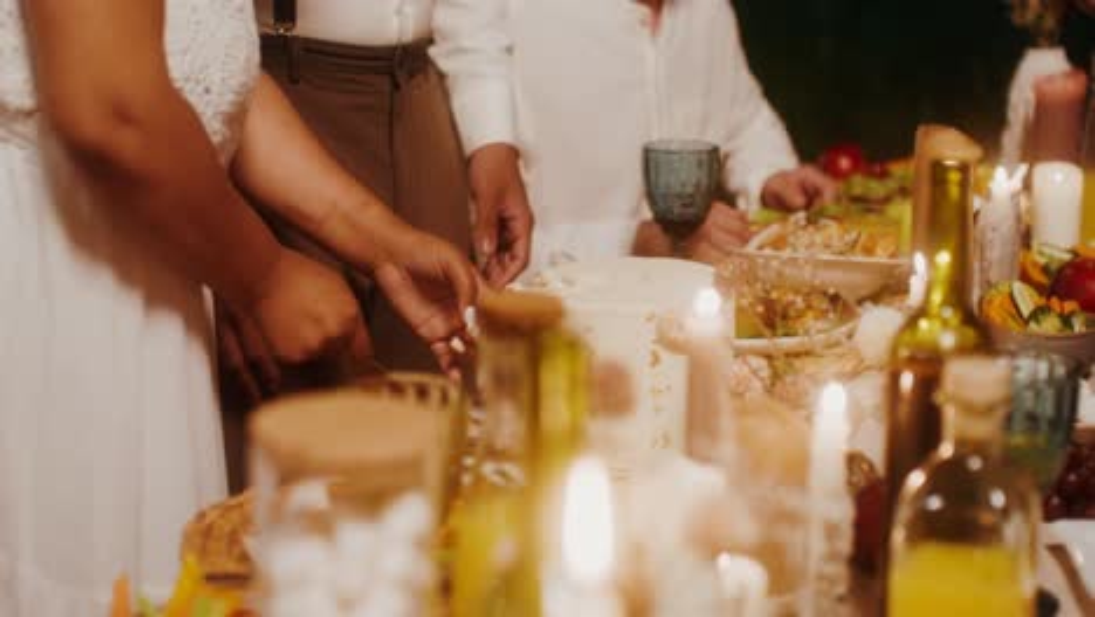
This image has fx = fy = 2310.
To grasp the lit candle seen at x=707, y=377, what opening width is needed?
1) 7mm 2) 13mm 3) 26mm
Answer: 3)
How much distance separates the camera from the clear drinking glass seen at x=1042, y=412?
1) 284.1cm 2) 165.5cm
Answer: 2)
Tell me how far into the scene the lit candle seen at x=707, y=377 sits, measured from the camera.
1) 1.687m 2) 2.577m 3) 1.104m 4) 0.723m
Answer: 1)
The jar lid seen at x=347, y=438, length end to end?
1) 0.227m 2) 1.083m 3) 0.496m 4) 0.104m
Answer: 4)
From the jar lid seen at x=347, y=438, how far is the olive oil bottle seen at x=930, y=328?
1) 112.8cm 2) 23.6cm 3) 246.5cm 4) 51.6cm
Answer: 4)
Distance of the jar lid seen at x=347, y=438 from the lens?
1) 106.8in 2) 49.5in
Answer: 2)
